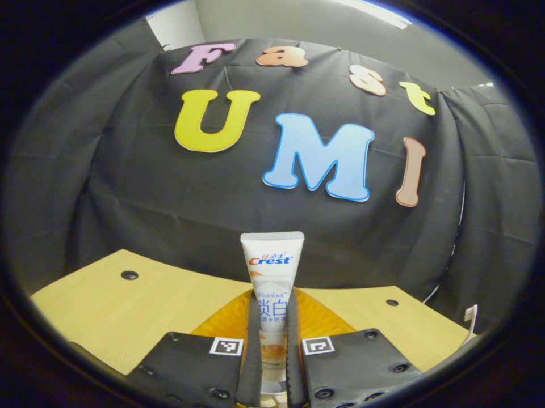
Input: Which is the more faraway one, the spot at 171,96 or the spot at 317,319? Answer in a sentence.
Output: That's the spot at 171,96.
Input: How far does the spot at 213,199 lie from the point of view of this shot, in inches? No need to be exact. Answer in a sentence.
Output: It's about 24 inches away.
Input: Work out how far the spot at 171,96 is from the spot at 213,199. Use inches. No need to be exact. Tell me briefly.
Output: Roughly 24 inches.
